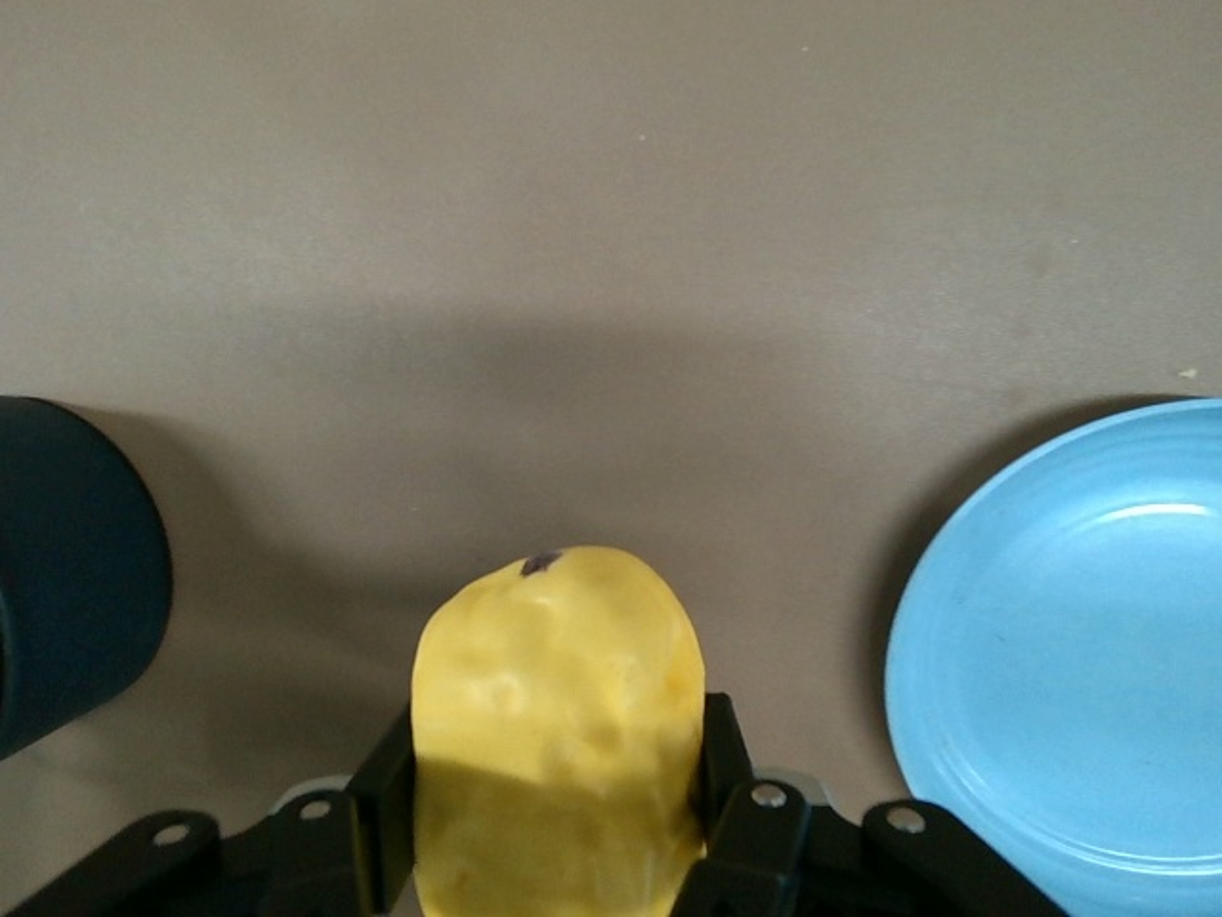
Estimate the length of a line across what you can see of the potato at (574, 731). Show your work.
True size ~ 5.5 cm
Endpoints: (413, 731), (703, 731)
Size in the image = 703 - 413 = 290 px
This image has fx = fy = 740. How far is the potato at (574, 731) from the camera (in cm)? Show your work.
Distance = focal length * true size / size in the image = 740 * 5.5 / 290 = 14.0 cm
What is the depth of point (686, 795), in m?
0.134
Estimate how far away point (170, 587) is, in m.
0.348
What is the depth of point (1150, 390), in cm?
25.5
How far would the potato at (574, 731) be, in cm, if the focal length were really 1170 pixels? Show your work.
Distance = focal length * true size / size in the image = 1170 * 5.5 / 290 = 22.2 cm
